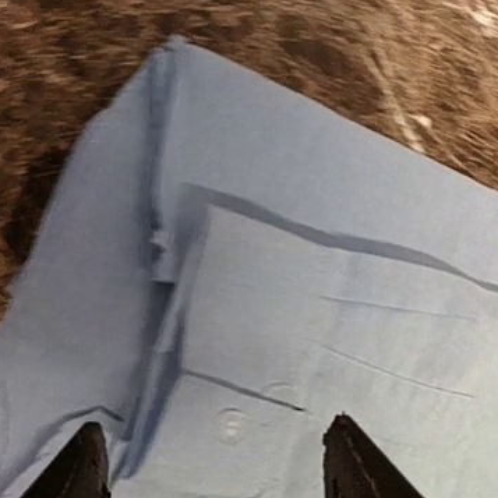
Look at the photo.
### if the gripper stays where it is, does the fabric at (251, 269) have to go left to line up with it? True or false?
true

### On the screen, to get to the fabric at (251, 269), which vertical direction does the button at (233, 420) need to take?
up

